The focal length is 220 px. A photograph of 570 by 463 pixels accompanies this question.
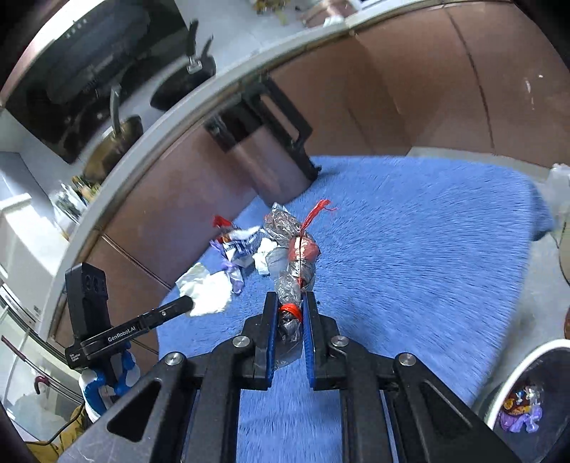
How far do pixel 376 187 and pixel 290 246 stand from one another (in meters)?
0.24

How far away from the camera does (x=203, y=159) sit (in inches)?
20.42

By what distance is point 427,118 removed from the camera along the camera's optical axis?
70.4 centimetres

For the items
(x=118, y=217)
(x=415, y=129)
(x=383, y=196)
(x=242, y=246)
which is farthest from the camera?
(x=415, y=129)

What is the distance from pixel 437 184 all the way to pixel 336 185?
0.613 feet

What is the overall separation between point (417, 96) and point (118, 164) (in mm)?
1082

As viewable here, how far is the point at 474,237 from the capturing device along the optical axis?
0.17m

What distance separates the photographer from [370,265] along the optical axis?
0.23 m

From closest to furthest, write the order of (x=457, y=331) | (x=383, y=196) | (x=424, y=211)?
1. (x=457, y=331)
2. (x=424, y=211)
3. (x=383, y=196)

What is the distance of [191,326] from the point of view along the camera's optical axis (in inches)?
14.73

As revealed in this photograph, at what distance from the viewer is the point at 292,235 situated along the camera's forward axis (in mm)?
146

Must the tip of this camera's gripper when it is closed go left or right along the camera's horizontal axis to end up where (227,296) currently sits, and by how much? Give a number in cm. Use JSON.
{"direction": "left", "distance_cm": 6.7}

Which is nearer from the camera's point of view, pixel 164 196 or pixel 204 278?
pixel 204 278

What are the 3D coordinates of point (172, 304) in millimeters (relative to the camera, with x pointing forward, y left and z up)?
(211, 129, -68)

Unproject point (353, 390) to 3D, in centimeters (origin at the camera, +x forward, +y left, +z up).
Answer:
(5.2, -1.9, -4.3)

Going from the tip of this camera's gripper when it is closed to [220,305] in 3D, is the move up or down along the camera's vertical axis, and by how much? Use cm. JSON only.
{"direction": "down", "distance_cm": 3.0}

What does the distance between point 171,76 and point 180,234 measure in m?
0.56

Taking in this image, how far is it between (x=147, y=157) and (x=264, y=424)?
58.9 centimetres

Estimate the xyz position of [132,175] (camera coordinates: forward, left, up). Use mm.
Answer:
(434, 397, 171)

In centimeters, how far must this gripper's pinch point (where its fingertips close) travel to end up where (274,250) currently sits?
3.7

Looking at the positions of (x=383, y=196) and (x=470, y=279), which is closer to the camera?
(x=470, y=279)

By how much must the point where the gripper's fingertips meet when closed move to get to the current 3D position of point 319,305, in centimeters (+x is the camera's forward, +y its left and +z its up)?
(11.2, -3.3, -3.5)

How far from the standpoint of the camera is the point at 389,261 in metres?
0.22

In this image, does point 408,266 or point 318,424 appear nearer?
point 318,424

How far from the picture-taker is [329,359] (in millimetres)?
72

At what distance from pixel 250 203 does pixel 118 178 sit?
0.38m

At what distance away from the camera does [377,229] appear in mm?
261
